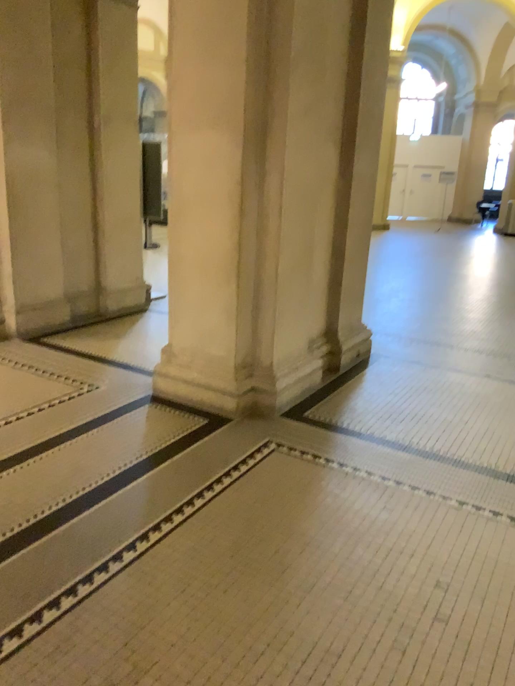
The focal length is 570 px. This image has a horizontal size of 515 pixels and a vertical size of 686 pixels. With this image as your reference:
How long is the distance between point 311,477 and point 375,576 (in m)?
0.76

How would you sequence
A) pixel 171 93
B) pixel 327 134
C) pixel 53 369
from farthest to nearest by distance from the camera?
pixel 53 369 > pixel 327 134 > pixel 171 93

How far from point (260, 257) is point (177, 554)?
1964 mm

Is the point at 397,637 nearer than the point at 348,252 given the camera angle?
Yes

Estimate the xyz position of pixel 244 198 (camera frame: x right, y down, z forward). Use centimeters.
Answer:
(-8, -85, 355)

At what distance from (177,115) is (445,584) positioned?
2943mm

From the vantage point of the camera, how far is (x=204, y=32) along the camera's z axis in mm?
3303

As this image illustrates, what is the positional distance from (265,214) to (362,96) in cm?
153

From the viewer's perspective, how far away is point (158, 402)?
12.5 feet

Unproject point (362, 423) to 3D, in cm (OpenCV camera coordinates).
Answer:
(67, 56, 364)

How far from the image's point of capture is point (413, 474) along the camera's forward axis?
3031 mm

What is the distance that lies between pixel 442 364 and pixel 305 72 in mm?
2597

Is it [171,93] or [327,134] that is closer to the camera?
[171,93]

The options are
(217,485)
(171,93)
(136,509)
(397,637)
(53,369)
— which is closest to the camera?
(397,637)

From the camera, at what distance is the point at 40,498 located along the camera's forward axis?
265 centimetres

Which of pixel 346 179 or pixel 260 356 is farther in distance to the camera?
pixel 346 179

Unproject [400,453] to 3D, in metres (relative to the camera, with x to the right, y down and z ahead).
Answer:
(0.82, 0.67, 3.27)

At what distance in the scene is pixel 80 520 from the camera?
251cm

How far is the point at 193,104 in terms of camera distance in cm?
346

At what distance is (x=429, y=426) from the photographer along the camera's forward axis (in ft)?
11.9

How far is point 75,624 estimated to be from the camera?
1948mm

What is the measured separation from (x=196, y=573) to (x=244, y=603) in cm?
24

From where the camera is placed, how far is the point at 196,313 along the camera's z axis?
150 inches
